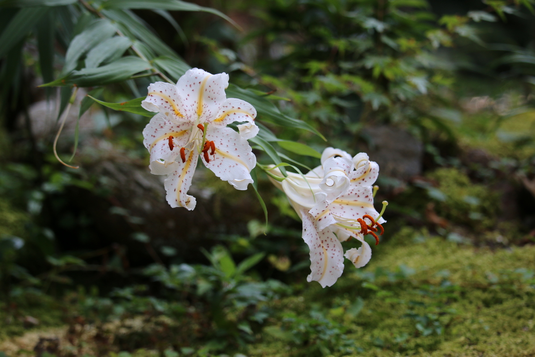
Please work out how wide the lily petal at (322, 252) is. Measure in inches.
1.9 in.
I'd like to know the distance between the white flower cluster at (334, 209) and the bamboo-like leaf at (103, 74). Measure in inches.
16.0 in.
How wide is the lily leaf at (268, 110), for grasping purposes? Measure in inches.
1.2 in.
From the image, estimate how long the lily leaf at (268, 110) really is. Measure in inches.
7.2 in.
